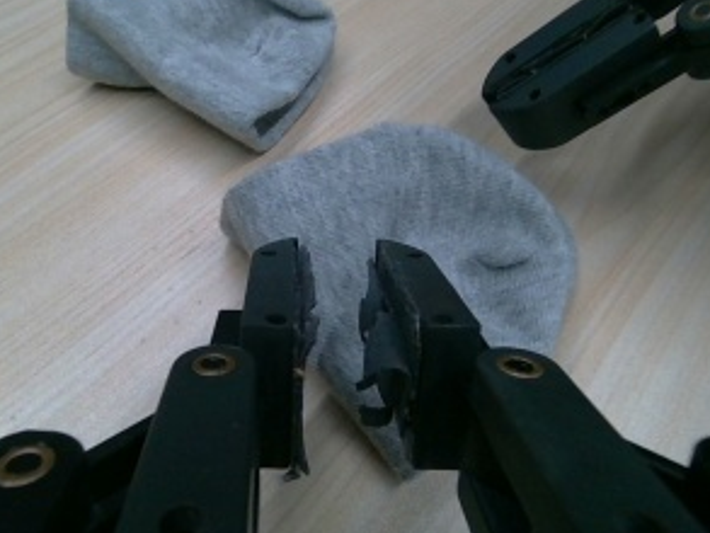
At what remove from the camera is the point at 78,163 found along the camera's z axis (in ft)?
0.522

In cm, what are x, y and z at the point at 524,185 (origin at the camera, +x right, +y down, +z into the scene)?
(4.0, -2.0, 13.2)

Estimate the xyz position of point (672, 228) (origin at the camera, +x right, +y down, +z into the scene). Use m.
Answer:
(0.095, -0.011, 0.170)

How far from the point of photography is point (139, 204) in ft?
0.501

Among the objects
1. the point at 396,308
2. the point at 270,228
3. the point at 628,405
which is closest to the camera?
the point at 396,308

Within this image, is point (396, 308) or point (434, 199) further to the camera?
point (434, 199)

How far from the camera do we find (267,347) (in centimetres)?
7.3

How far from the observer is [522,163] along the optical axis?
0.178m

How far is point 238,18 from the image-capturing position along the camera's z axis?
179 mm

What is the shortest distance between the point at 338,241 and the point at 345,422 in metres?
0.044

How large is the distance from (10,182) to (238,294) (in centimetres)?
8.3

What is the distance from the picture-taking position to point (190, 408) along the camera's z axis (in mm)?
61

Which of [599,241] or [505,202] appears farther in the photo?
[599,241]

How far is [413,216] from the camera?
126 millimetres

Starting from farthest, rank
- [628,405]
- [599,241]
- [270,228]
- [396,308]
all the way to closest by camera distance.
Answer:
[599,241], [628,405], [270,228], [396,308]

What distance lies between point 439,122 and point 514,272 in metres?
0.075

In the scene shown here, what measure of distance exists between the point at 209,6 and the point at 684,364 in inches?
6.97

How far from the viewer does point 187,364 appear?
0.223ft

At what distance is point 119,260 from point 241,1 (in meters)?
0.100

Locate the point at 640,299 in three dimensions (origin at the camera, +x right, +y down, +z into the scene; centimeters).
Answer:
(7.8, 0.9, 15.4)

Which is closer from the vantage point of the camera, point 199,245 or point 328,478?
point 328,478

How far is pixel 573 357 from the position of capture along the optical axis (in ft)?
0.455

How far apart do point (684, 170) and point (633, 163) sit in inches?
0.64
